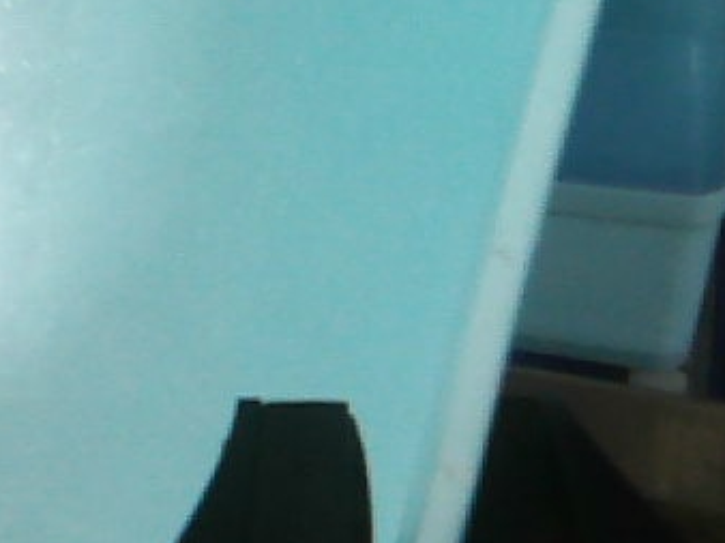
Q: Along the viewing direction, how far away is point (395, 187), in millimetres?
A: 203
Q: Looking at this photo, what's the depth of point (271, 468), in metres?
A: 0.098
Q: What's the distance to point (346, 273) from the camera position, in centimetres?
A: 20.0
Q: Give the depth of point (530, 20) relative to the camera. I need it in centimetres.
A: 20.0
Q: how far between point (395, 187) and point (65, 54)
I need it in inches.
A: 2.8
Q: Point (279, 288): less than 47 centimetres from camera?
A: Yes.
